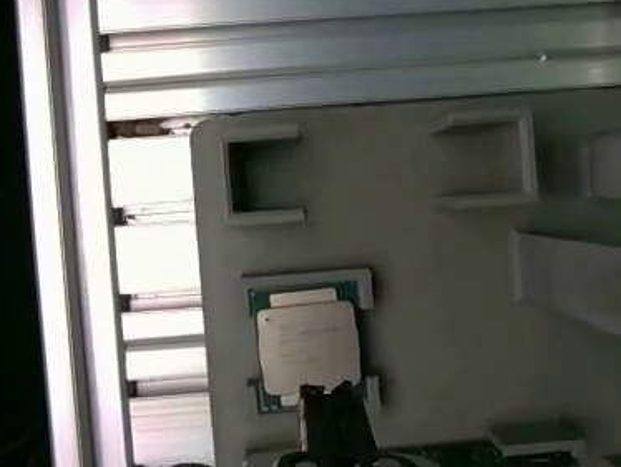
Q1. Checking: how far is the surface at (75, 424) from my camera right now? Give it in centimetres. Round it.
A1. 30 cm

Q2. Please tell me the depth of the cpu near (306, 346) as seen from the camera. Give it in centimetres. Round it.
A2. 28 cm

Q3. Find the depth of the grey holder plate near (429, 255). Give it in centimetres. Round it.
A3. 30 cm

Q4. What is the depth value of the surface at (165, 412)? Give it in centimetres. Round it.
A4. 30 cm

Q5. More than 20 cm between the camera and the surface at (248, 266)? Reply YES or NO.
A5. YES

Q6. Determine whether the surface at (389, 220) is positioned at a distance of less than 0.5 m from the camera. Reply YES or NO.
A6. YES

